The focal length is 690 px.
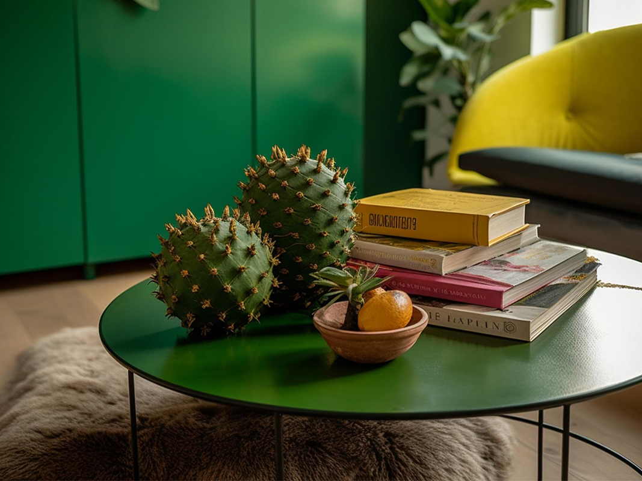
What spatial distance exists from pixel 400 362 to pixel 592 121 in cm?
205

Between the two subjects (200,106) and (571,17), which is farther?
(571,17)

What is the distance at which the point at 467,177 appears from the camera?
92.8 inches

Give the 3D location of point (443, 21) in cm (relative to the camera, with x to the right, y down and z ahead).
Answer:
(52, -94, 292)

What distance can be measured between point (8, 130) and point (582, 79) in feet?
6.64

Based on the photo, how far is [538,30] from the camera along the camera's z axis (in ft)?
10.3

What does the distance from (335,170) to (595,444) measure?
651 mm

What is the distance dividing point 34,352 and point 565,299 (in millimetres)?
1316

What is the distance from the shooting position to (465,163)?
7.46ft

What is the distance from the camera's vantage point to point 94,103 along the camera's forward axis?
2.45m

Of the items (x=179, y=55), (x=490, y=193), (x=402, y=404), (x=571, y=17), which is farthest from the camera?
(x=571, y=17)

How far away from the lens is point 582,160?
1953 mm

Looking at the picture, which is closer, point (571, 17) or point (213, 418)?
point (213, 418)

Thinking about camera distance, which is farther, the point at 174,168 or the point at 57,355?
the point at 174,168

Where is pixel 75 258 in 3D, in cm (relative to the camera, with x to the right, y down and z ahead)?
(-88, 7, 250)

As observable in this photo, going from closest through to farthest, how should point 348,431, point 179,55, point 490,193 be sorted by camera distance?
point 348,431 < point 490,193 < point 179,55

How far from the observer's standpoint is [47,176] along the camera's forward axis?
7.88 feet

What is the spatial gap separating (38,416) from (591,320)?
0.98 meters

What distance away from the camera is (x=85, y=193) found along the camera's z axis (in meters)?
2.48

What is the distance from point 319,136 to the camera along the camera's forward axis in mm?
3002

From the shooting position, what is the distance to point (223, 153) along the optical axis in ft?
9.05

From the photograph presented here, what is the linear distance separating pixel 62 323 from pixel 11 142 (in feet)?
2.27

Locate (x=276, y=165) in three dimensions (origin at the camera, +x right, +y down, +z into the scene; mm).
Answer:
(-62, -105, 964)
